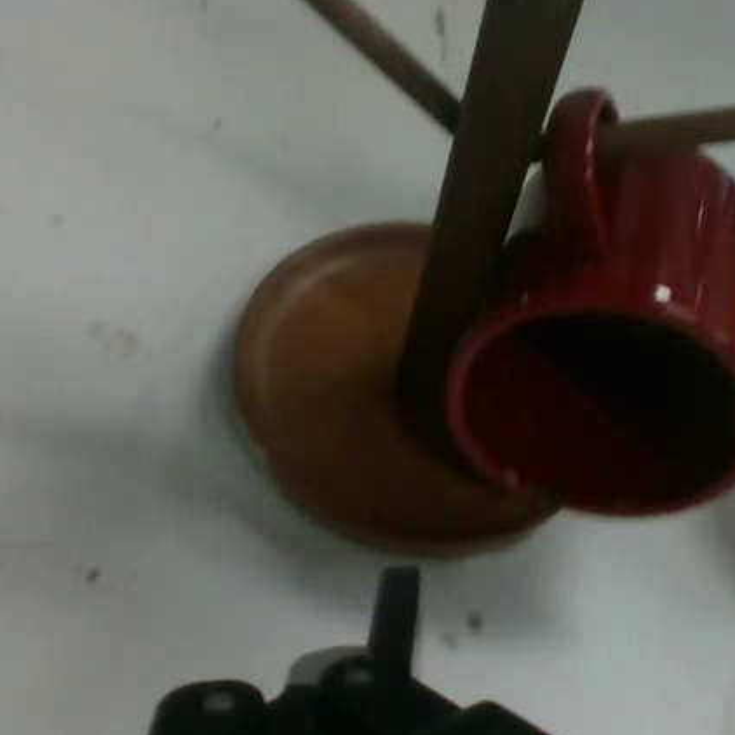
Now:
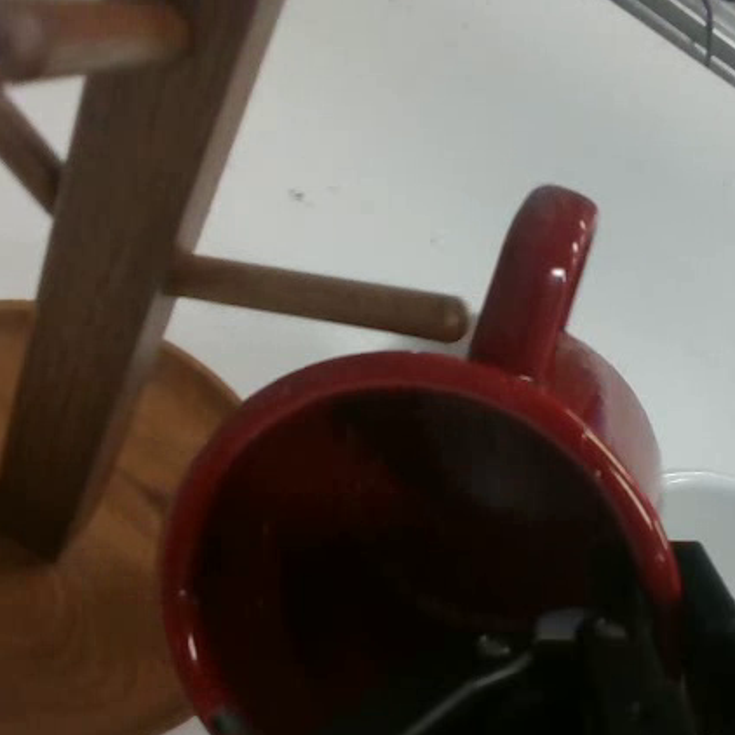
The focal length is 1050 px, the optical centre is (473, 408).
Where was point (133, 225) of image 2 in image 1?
[521, 122]
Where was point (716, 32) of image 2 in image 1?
out of view
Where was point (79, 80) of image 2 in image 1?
[331, 51]
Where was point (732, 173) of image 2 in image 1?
out of view
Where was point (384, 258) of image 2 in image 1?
hidden
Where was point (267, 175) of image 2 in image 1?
hidden
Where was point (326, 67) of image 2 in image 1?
out of view
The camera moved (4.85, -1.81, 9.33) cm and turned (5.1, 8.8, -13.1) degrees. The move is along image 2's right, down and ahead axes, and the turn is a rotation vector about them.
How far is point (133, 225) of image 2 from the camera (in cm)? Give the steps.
Match in image 1: (521, 122)
Lens distortion: small
Corrected for the turn = (521, 122) rotated by (-5.1, -8.8, 13.1) degrees = (413, 219)
Disparity in x = 413 - 133 = 280 px
Pixels from centre = 413 - 473 = -60 px
Depth = (focal length × move right - pixels from centre × move ahead) / disparity = (1050 × 4.85 - (-60) × 9.33) / 280 = (5092.5 - (-559.8)) / 280 = 5652.3 / 280 = 20.2 cm
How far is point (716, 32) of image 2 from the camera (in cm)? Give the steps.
Match in image 1: out of view, so can't triangulate
Estimated depth ≈ 85.5 cm
